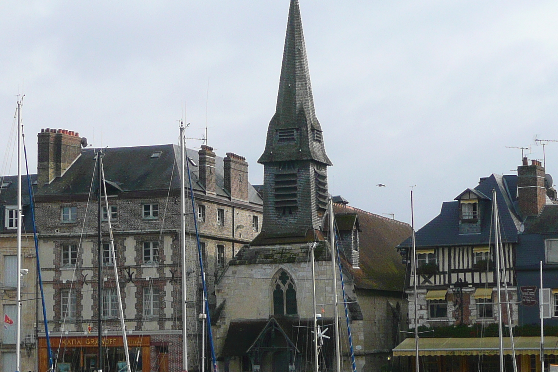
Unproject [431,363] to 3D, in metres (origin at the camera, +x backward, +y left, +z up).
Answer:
(-53.01, -6.50, -7.57)

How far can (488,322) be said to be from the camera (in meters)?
52.7

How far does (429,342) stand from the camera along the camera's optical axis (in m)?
52.3

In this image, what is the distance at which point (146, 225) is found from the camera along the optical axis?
56.1 m

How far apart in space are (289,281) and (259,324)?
235 centimetres

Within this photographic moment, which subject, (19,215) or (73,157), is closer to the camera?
(19,215)

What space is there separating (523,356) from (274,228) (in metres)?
12.2

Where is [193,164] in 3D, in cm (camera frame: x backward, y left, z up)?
(-5885, 409, 101)

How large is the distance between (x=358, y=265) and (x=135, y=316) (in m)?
10.5

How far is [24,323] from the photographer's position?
57799 millimetres

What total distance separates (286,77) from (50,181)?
12.3 meters

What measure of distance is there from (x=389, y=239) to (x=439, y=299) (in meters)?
10.4

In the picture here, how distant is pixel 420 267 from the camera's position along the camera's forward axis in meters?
55.0

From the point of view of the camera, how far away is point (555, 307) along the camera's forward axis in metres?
52.6

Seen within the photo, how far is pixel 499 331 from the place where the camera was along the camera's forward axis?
50.3m

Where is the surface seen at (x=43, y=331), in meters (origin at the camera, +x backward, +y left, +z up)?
(-57.23, 11.01, -6.81)

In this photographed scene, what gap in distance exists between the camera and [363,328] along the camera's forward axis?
54496mm

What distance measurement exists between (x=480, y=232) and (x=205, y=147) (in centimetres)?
1321

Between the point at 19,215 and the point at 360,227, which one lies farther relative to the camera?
the point at 360,227

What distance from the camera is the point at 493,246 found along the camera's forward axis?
53572mm
